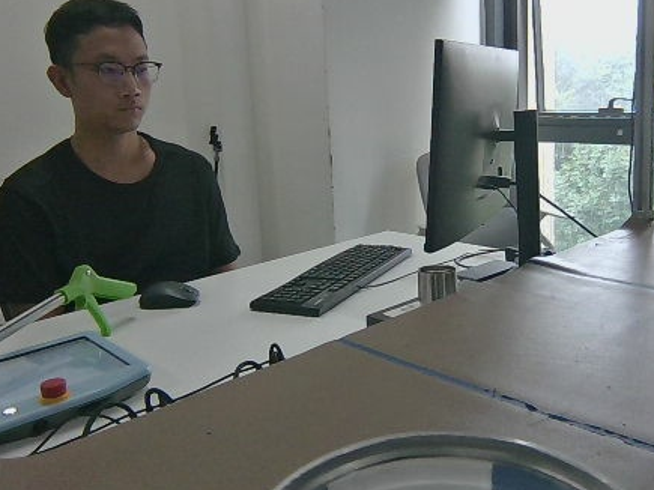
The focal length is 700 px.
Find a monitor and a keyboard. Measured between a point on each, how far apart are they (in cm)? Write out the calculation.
Monitor: pixel (474, 75), depth ≈ 115.2 cm
Keyboard: pixel (331, 281), depth ≈ 134.7 cm
Offset in the image plane ≈ 44.1 cm
Depth offset = 134.7 - 115.2 = 19.5 cm
Total distance = √(offset in the image plane² + depth offset²) = √(44.1² + 19.5²) = 48.2 cm
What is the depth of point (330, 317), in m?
1.192
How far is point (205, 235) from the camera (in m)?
1.569
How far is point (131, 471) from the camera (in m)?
0.546
